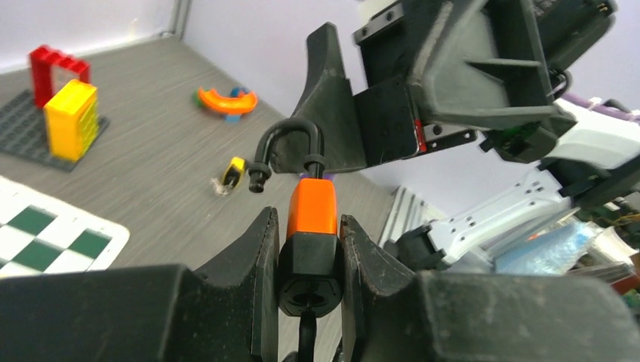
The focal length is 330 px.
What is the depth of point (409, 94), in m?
0.192
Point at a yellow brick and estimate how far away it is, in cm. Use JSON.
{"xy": [69, 120], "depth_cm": 43.1}
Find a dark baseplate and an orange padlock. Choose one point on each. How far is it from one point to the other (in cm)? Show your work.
Dark baseplate: at (23, 128), depth ≈ 48.2 cm
Orange padlock: at (312, 210), depth ≈ 12.0 cm
Offset in the image plane ≈ 44.9 cm
Depth offset = 48.2 − 12.0 = 36.2 cm
Total distance = √(offset in the image plane² + depth offset²) = √(44.9² + 36.2²) = 57.7 cm
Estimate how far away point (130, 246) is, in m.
0.455
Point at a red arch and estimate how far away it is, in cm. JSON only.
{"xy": [56, 64], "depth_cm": 46.3}
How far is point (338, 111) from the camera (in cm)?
20.3
